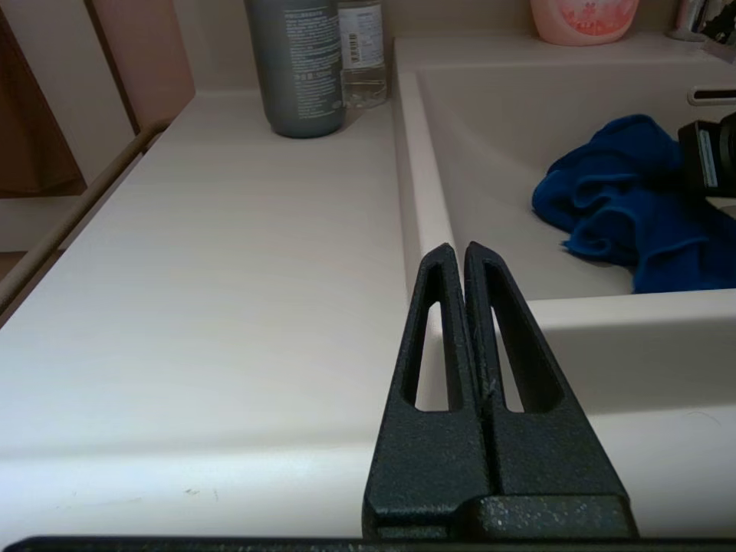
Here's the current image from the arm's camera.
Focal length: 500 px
Question: The towel near (x=637, y=207) closer than 40 centimeters to the lens?
[A] No
[B] Yes
Answer: B

Question: Find the distance between the counter near (x=231, y=269) and the camera.
[A] 16 centimeters
[B] 23 centimeters
[C] 32 centimeters
Answer: C

Question: Estimate depth: the spot at (x=54, y=468).
[A] 13 centimeters
[B] 36 centimeters
[C] 22 centimeters
Answer: C

Question: For the spot at (x=77, y=112) and the spot at (x=188, y=419), whose distance to the camera is larger?
[A] the spot at (x=188, y=419)
[B] the spot at (x=77, y=112)
Answer: B

Question: If you measured from the camera, would the spot at (x=77, y=64) or the spot at (x=216, y=392) be closer?
[A] the spot at (x=216, y=392)
[B] the spot at (x=77, y=64)
Answer: A

Question: Estimate how far from the lens the spot at (x=139, y=237) is.
[A] 22 centimeters
[B] 36 centimeters
Answer: B

Question: From where this photo was taken, how far away is the spot at (x=227, y=87)?
[A] 58 centimeters
[B] 190 centimeters
[C] 105 centimeters
[D] 343 centimeters
Answer: A

Question: Give me the direct distance from the towel near (x=637, y=207) to the counter near (x=231, y=269).
[A] 27 centimeters
[B] 13 centimeters
Answer: A

